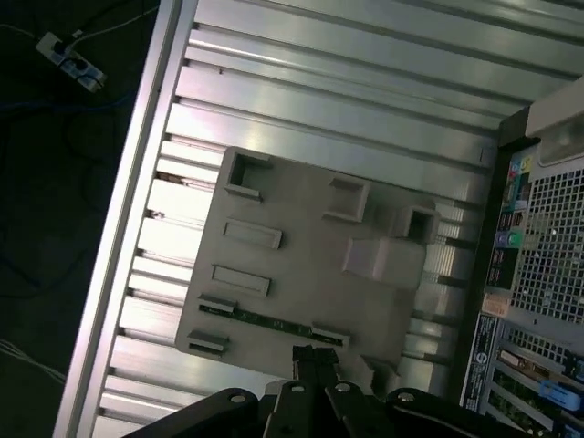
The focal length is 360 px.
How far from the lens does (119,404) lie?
13.84 inches

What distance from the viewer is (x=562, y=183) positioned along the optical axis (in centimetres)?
27.7

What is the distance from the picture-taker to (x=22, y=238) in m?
1.133

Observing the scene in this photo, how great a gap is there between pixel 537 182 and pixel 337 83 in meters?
0.206

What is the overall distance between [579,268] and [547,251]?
35 mm

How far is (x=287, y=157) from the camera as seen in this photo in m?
0.364

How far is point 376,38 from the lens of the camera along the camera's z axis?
1.217ft

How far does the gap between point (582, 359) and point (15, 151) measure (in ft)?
4.700

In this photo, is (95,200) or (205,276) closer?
(205,276)

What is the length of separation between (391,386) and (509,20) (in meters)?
0.388

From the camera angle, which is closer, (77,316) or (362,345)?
(362,345)

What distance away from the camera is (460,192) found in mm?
367

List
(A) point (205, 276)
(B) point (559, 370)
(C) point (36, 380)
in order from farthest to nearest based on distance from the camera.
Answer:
1. (C) point (36, 380)
2. (A) point (205, 276)
3. (B) point (559, 370)

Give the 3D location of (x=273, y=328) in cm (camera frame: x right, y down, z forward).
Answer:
(-1.6, 9.5, 33.1)

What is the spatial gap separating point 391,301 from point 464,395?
0.365 feet

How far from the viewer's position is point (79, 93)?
1155mm

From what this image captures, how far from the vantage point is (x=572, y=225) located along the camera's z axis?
0.846 ft

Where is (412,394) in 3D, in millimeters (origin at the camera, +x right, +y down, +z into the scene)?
(37, 52, 110)

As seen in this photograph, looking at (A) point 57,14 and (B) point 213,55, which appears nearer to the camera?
(B) point 213,55

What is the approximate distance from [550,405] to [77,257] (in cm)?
123.2

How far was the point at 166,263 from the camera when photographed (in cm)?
35.9

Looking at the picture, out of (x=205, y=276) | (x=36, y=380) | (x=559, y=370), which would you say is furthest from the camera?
(x=36, y=380)

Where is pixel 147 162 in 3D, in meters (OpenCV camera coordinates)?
(-0.143, -0.062, 0.361)
